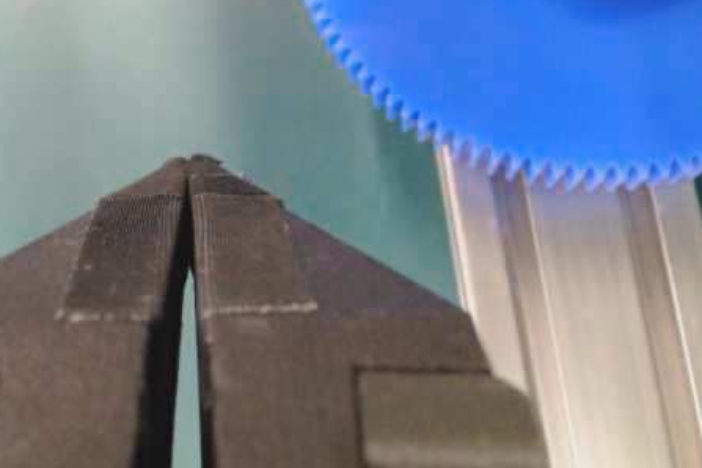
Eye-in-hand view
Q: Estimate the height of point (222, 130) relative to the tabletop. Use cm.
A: 0.0 cm.
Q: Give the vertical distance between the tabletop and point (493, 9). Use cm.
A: 4.9 cm.
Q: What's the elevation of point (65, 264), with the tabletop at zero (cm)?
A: 19.6 cm.
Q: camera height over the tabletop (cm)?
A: 28.6 cm.
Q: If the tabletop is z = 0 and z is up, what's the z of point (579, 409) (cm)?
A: 1.9 cm.
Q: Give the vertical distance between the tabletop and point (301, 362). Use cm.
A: 20.9 cm.
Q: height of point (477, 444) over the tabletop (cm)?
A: 21.3 cm.
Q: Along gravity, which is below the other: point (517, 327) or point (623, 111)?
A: Point (517, 327).
